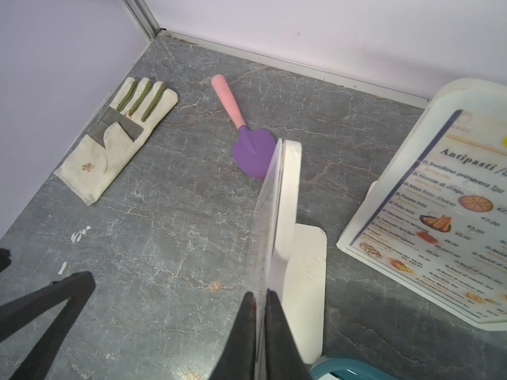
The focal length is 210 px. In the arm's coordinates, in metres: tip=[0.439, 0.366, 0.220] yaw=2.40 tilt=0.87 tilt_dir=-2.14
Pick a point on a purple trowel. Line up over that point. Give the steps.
Purple trowel: pixel (255, 145)
Spot straight below the gripper: (289, 289)
Offset right in the image: about -0.045 m
Offset up in the image: about 0.200 m
Image right, in the arm's axes = (cos(yaw), sin(yaw)) = (cos(2.40), sin(2.40)) = (-0.737, 0.675)
Image up, in the arm's axes = (-sin(yaw), cos(yaw)) = (-0.675, -0.737)
Move = offset right * image right + offset up * image up = -0.045 * (-0.737, 0.675) + 0.200 * (-0.675, -0.737) = (-0.102, -0.178) m
Target = tip + move = (0.439, 0.366) + (-0.102, -0.178) = (0.337, 0.188) m
Length of the move = sqrt((-0.102)^2 + (-0.178)^2) = 0.205 m
Lined up already (within 0.02 m)? 0.205 >= 0.02, so no
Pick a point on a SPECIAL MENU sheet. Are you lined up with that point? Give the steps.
SPECIAL MENU sheet: pixel (464, 227)
Spot straight below the gripper: (289, 289)
Offset right in the image: about 0.137 m
Offset up in the image: about 0.044 m
Image right, in the arm's axes = (cos(yaw), sin(yaw)) = (cos(2.40), sin(2.40)) = (-0.737, 0.675)
Image up, in the arm's axes = (-sin(yaw), cos(yaw)) = (-0.675, -0.737)
Move = offset right * image right + offset up * image up = 0.137 * (-0.737, 0.675) + 0.044 * (-0.675, -0.737) = (-0.131, 0.060) m
Target = tip + move = (0.439, 0.366) + (-0.131, 0.060) = (0.308, 0.426) m
Length of the move = sqrt((-0.131)^2 + 0.060^2) = 0.144 m
Lined up (within 0.02 m)? 0.144 >= 0.02, so no
